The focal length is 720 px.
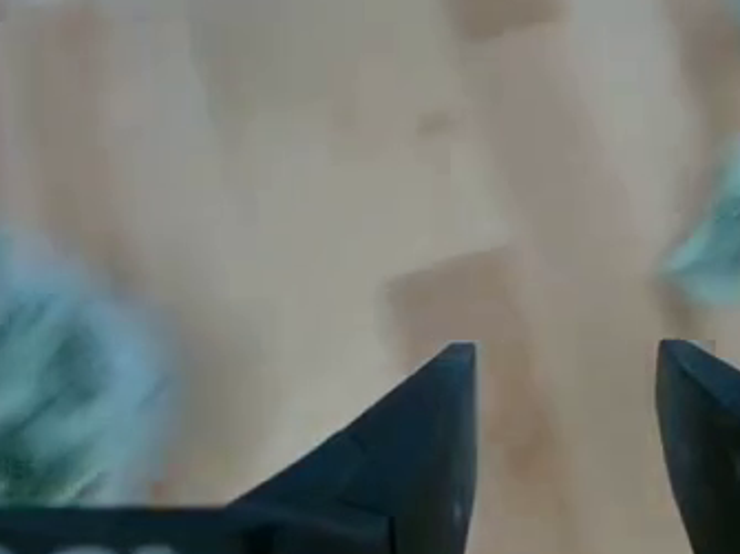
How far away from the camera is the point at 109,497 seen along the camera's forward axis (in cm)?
21.0

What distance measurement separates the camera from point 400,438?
7.5cm

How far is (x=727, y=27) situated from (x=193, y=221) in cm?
20.2

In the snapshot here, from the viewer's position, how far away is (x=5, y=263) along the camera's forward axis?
0.230 metres

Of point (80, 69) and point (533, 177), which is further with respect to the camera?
point (80, 69)

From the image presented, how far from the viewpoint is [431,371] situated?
9.3cm

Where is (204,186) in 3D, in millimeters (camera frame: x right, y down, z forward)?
(-58, -33, 276)

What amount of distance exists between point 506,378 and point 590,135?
87 mm

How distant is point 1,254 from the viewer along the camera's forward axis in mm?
231

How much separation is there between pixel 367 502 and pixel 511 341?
0.178m

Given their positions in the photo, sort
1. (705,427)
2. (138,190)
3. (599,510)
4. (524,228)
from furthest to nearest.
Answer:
1. (138,190)
2. (524,228)
3. (599,510)
4. (705,427)

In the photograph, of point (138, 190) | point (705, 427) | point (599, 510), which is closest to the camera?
point (705, 427)

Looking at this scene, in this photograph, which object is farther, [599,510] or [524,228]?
[524,228]

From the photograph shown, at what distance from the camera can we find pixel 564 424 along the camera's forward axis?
0.224 m

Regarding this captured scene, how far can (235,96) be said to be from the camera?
27.8 cm

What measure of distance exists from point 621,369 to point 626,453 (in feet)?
0.086

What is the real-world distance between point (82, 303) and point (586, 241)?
15.2 cm

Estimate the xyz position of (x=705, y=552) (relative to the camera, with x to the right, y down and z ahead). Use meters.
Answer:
(0.041, 0.034, 0.082)

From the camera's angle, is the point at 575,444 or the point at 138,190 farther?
the point at 138,190

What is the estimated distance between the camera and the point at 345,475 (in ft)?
0.222

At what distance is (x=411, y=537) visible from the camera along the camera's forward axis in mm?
63

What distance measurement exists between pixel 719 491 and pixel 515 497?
156 mm

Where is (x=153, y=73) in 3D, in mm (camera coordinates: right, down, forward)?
(-80, -78, 290)
